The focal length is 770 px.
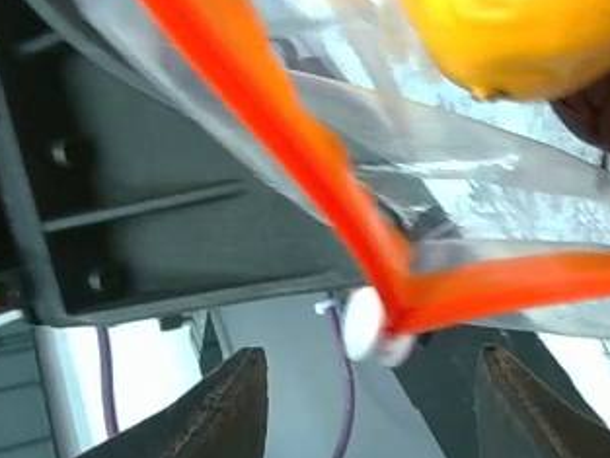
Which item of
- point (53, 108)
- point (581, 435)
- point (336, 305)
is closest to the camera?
point (581, 435)

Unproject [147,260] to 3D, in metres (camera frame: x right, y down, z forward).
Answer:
(-0.036, 0.007, 0.182)

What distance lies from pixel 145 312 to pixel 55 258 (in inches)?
0.96

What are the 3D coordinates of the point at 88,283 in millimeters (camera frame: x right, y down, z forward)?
(-49, 13, 181)

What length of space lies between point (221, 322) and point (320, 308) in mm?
315

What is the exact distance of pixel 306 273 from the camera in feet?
0.51

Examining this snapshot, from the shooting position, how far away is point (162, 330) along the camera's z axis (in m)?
1.07

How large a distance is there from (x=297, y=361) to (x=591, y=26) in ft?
1.72

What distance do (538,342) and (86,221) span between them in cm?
20.9

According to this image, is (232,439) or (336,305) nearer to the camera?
(232,439)

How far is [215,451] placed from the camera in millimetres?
100

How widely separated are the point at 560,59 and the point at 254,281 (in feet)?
0.25

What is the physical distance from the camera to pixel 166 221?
177 millimetres

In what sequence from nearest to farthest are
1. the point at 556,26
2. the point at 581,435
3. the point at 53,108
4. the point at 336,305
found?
1. the point at 581,435
2. the point at 556,26
3. the point at 53,108
4. the point at 336,305

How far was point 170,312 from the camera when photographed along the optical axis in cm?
17.0

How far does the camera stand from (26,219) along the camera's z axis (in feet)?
0.59

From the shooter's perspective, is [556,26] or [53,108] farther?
[53,108]

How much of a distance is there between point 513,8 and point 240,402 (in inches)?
2.96

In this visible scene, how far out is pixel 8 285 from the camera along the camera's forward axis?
18.3 centimetres

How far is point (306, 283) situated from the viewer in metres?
0.15

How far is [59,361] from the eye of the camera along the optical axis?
97.03 inches

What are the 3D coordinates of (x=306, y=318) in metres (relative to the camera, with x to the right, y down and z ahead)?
(0.002, 0.068, 0.583)
